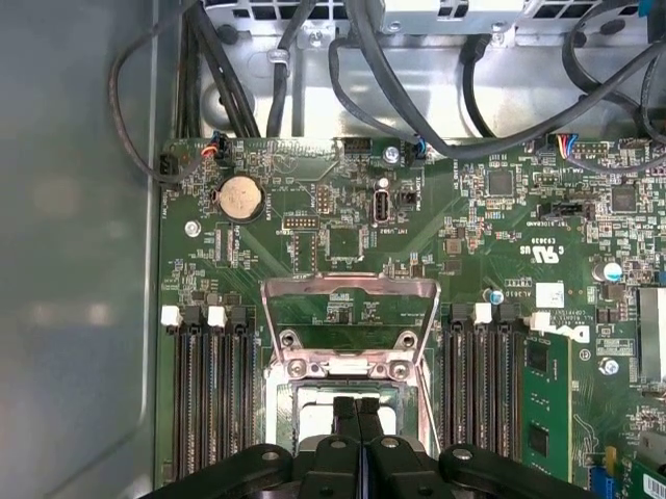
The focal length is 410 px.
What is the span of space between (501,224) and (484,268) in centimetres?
2.3

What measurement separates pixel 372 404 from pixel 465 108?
5.98 inches

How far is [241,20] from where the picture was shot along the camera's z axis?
20.6 centimetres

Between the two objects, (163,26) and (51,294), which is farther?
(163,26)

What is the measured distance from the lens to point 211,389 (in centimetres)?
19.2

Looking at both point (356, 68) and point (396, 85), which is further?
point (356, 68)

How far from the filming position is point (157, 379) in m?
0.19

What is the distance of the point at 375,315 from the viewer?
0.633 ft

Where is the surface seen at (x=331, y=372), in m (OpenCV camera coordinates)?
(0.000, 0.054, 0.187)

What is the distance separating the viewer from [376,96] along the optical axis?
0.21 m

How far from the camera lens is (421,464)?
102 mm

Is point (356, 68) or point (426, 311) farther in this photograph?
point (356, 68)

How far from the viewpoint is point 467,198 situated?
195 millimetres

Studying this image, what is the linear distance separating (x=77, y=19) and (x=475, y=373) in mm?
208

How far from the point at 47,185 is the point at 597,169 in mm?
211

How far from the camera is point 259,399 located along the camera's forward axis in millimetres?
191

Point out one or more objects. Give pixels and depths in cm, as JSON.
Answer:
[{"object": "green motherboard", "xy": [500, 239], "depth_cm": 19.4}, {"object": "cpu cover", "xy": [349, 284], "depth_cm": 18.7}]

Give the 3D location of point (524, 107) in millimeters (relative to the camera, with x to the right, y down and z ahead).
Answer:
(100, -75, 210)
